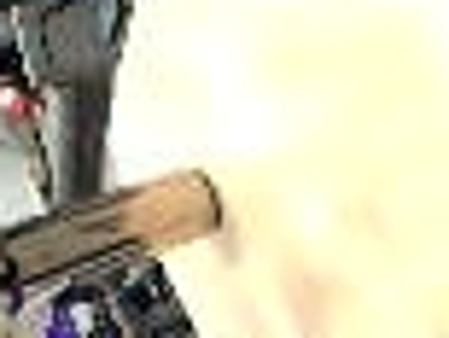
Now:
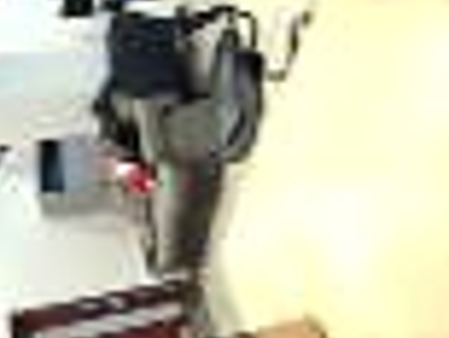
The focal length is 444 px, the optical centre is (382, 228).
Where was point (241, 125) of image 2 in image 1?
[121, 17]
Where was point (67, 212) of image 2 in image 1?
out of view
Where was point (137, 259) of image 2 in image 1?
[30, 195]
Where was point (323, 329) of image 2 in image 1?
[213, 184]
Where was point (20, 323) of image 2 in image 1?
out of view
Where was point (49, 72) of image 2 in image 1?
out of view
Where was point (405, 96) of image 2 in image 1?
out of view
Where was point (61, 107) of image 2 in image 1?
out of view
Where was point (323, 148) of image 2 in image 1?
out of view
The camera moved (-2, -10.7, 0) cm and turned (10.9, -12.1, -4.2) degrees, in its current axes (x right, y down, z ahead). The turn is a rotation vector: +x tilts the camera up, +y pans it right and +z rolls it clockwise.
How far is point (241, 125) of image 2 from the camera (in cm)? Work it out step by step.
Match in image 1: (121, 17)
Lens distortion: too large to triangulate
Estimated depth ≈ 144.6 cm
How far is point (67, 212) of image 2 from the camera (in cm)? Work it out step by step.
Match in image 1: out of view, so can't triangulate
Estimated depth ≈ 362.8 cm
